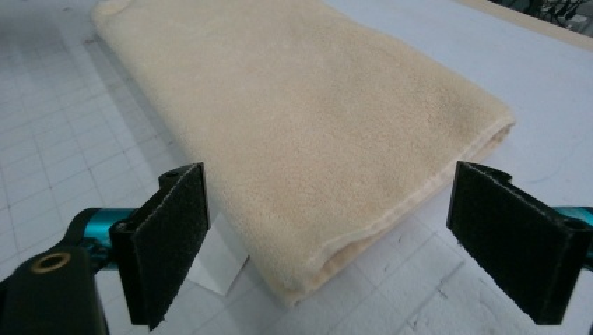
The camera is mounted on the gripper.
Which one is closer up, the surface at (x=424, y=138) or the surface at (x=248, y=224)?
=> The surface at (x=248, y=224)
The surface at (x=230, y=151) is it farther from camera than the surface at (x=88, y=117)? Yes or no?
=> No
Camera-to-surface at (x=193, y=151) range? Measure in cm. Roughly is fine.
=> About 18cm
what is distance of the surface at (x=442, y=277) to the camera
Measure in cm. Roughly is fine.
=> About 16cm
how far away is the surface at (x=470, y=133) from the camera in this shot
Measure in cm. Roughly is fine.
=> About 18cm
